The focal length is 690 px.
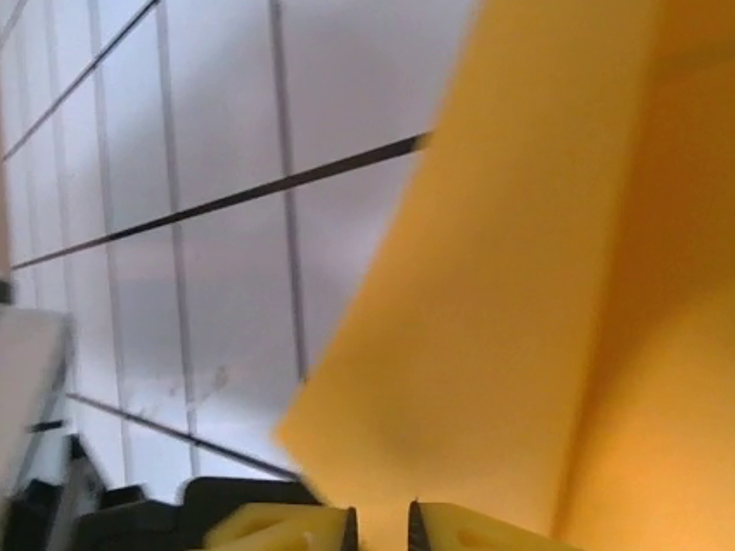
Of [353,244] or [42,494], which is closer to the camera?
[42,494]

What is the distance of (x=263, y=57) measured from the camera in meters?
0.236

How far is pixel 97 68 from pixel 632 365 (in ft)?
1.157

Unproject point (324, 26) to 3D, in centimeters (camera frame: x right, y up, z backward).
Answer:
(-1.3, 7.4, -20.5)

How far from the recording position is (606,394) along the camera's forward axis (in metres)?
0.135

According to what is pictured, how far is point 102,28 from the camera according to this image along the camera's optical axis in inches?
14.77

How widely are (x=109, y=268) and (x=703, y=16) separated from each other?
345mm

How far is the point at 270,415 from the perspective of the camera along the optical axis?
24.6cm

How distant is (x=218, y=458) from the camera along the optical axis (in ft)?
0.936

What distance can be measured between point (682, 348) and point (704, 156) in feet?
0.111

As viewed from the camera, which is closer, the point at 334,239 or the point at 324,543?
the point at 324,543

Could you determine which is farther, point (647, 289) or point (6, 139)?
point (6, 139)

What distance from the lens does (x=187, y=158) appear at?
293 mm

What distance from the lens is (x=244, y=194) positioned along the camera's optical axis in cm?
25.4

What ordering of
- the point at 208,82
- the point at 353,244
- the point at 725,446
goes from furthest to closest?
the point at 208,82 → the point at 353,244 → the point at 725,446

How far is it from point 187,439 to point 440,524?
253mm

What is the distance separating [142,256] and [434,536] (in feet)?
0.969

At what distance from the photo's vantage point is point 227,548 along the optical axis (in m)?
0.076

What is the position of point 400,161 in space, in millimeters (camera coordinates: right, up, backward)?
(9, 30, -181)

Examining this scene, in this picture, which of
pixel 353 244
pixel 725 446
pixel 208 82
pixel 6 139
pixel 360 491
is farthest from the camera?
pixel 6 139

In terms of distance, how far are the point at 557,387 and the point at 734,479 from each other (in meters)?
0.034

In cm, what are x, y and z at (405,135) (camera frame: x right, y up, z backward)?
(1.0, 3.6, -17.9)

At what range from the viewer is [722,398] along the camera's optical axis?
11.6 cm
